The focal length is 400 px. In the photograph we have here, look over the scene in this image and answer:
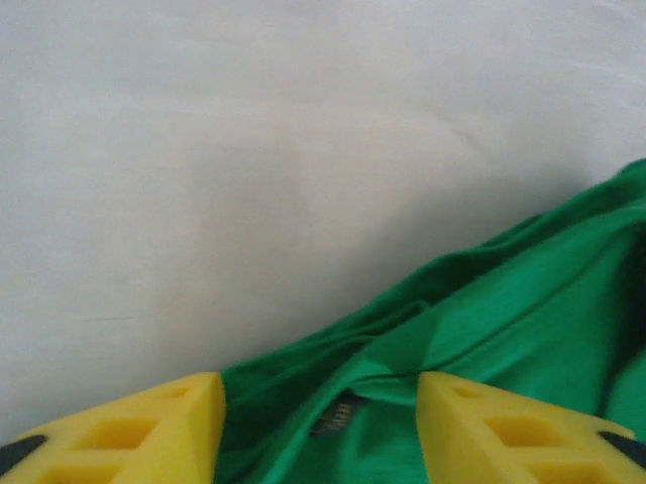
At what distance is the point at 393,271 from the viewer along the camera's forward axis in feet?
0.396

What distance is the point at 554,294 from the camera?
10.5 cm

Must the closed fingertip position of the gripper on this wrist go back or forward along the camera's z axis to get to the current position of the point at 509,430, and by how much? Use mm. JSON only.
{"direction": "back", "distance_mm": 21}

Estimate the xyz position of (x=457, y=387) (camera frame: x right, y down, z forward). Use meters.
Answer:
(0.029, 0.030, 0.081)

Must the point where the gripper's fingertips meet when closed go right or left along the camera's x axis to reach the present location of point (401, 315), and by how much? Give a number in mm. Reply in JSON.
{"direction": "right", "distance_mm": 23}

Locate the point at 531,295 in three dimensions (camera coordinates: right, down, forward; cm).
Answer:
(5.5, 1.4, 10.2)

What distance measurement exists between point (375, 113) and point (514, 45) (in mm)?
48

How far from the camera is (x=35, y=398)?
0.108m

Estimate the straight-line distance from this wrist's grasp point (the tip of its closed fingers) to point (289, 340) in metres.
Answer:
0.028

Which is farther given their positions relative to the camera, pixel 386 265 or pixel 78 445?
pixel 386 265

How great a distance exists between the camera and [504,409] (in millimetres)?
72

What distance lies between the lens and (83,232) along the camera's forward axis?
104 millimetres

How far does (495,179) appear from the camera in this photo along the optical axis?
122 millimetres

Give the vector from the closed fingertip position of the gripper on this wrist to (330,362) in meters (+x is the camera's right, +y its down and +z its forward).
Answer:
(0.003, -0.003, 0.014)

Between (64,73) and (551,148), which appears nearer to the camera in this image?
(64,73)

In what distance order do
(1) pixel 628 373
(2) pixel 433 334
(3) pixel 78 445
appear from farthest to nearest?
(1) pixel 628 373
(2) pixel 433 334
(3) pixel 78 445

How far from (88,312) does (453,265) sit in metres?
0.103

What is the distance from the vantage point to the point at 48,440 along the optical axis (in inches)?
2.47

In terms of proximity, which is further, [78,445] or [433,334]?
[433,334]

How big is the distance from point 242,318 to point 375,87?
0.250 ft

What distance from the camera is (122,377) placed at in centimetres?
11.2

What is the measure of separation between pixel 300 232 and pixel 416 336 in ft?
0.140

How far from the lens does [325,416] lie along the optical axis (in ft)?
0.328

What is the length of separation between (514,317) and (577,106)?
73 millimetres

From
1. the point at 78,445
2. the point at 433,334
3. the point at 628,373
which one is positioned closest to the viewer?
the point at 78,445

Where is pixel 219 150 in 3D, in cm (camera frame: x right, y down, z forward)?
(-2.6, -2.5, 10.7)
